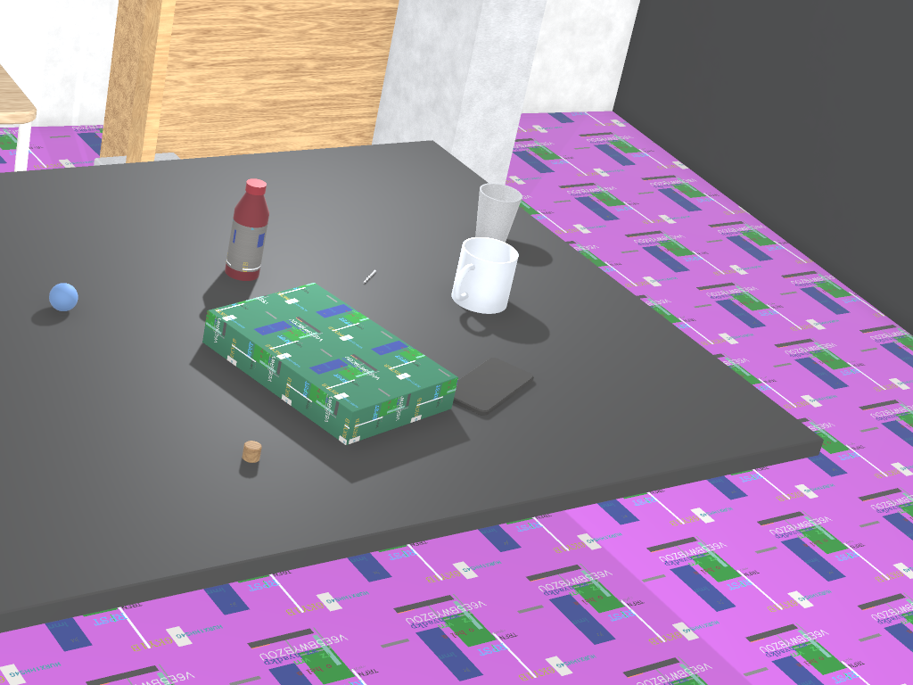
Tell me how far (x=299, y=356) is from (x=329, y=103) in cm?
275.6

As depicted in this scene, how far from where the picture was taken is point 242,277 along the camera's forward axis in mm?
2934

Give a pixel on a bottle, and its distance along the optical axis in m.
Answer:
(248, 233), 2.899 m

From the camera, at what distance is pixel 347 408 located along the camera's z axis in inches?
100.83

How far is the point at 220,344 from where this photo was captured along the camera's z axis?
271.8cm

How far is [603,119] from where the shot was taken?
651.6 cm

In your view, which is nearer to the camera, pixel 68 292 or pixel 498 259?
pixel 68 292

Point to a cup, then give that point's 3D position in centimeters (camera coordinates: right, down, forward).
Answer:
[497,210], at (6.6, -21.4, 317.6)

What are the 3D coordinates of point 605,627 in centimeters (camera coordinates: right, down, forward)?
(30.2, 57.6, 394.9)

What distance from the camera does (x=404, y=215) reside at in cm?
326.0

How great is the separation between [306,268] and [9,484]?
0.788m

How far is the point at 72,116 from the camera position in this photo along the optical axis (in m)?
5.596

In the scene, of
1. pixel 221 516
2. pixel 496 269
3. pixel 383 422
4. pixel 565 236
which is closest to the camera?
pixel 221 516

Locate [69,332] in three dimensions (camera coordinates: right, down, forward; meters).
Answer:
(-0.535, -0.014, 2.698)

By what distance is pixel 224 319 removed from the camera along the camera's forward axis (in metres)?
2.707

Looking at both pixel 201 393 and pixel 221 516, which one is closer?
pixel 221 516

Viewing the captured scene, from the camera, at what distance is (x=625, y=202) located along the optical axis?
5918 millimetres

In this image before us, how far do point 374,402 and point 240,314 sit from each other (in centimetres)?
26.8

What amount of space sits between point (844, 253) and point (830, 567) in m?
1.596
